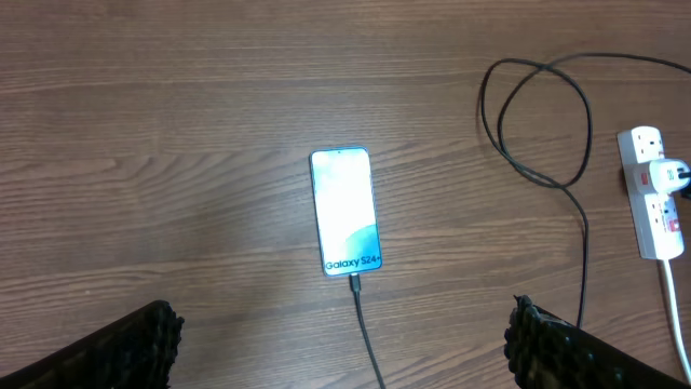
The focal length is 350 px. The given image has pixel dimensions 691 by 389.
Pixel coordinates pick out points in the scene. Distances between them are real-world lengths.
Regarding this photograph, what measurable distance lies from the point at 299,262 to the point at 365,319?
11.1 centimetres

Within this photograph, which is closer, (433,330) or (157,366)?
(157,366)

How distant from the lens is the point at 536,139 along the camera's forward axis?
529mm

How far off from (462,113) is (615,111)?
0.930 ft

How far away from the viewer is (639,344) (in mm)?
532

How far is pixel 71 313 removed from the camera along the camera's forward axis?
373 mm

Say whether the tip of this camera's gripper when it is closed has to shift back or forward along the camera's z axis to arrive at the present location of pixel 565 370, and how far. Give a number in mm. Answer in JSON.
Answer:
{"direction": "back", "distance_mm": 22}

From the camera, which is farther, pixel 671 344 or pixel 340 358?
pixel 671 344

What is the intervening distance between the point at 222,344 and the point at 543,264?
1.472 ft

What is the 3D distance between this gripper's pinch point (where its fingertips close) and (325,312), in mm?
356

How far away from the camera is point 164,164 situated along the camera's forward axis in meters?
0.409

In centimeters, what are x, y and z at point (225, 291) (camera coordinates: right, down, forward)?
(-14.2, 11.2, 40.9)

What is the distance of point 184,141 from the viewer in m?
0.416

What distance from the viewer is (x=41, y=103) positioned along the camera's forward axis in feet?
1.270

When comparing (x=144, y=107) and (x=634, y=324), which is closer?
(x=144, y=107)

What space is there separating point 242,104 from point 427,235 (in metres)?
0.293

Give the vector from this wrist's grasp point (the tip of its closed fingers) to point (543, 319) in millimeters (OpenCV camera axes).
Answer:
(47, -5, -14)

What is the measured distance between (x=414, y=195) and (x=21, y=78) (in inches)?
18.82

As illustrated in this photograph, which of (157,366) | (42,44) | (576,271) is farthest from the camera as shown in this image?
(576,271)

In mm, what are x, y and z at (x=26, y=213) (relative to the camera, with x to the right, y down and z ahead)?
(-344, 19, 373)

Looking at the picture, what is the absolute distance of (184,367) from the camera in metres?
0.391

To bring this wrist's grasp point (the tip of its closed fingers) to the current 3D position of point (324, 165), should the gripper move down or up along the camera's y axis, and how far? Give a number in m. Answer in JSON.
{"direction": "up", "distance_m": 0.071}

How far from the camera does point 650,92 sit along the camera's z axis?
1.941 ft

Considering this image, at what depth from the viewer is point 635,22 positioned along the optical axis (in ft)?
1.971

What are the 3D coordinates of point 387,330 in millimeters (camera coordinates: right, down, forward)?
(52, 172, 447)

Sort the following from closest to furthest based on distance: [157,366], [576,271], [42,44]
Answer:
[157,366] < [42,44] < [576,271]

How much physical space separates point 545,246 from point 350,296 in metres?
0.301
